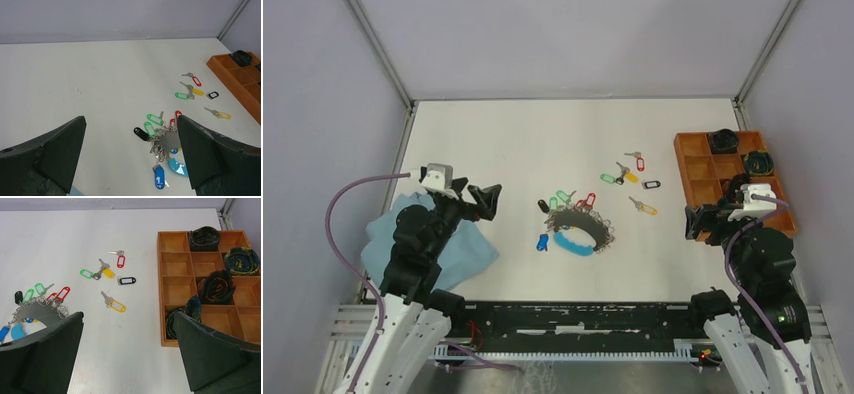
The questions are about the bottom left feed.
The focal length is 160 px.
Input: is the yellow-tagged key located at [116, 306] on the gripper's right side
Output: No.
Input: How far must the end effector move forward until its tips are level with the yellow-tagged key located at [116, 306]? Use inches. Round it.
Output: Approximately 7 inches.
